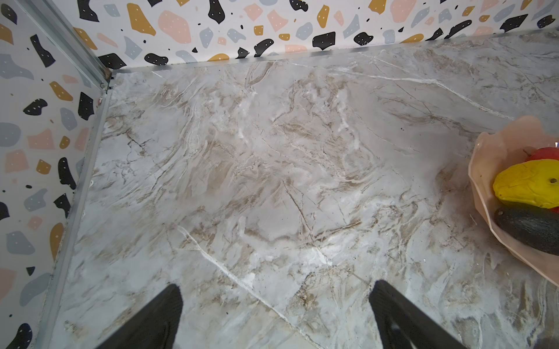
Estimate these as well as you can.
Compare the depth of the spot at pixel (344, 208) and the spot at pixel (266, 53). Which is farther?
the spot at pixel (266, 53)

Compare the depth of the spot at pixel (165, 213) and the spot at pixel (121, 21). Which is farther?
the spot at pixel (121, 21)

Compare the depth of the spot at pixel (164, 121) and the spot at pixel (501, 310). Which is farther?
the spot at pixel (164, 121)

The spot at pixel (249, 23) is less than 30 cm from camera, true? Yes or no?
no

